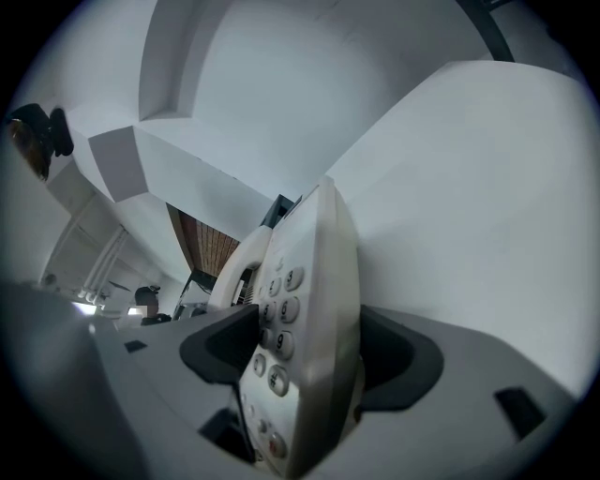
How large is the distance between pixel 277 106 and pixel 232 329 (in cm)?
45.6

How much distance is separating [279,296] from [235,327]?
0.04 meters

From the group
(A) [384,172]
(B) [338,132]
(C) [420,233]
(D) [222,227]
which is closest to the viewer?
(C) [420,233]

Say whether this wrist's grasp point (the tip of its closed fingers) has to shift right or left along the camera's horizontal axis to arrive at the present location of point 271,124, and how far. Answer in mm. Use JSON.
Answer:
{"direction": "left", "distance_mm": 71}

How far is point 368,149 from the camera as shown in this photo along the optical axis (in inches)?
8.70

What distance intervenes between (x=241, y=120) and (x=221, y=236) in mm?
976

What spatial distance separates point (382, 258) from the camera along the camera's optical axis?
12.5cm

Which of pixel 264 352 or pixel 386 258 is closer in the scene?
pixel 264 352

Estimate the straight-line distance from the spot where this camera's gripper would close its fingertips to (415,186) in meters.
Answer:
0.17

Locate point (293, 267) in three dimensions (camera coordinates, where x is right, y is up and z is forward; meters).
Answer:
(-0.004, -0.021, 0.095)

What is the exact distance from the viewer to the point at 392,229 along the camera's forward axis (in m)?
0.13

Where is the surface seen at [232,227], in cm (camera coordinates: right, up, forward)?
(-30.9, 4.4, 61.9)

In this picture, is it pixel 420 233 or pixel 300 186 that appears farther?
pixel 300 186

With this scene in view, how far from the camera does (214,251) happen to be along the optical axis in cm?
137.5

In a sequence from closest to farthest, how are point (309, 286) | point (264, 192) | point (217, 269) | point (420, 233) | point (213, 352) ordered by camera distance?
1. point (213, 352)
2. point (309, 286)
3. point (420, 233)
4. point (264, 192)
5. point (217, 269)

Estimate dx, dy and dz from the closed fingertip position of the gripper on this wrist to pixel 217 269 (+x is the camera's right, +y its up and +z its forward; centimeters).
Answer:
(-116.7, -41.1, 171.2)

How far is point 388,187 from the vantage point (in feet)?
0.50

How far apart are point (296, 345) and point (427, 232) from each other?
0.13 metres

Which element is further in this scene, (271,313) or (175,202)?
(175,202)

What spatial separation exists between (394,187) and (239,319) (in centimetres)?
19.5

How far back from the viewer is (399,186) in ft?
0.45

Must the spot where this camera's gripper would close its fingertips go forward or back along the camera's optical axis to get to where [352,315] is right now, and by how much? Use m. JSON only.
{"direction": "back", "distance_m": 0.032}

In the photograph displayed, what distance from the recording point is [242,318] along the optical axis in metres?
0.07

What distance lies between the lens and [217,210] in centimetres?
54.4

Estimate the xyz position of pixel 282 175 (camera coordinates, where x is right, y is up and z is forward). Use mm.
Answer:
(-56, 200, 440)

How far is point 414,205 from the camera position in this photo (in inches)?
4.50

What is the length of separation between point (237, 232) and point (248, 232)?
61mm
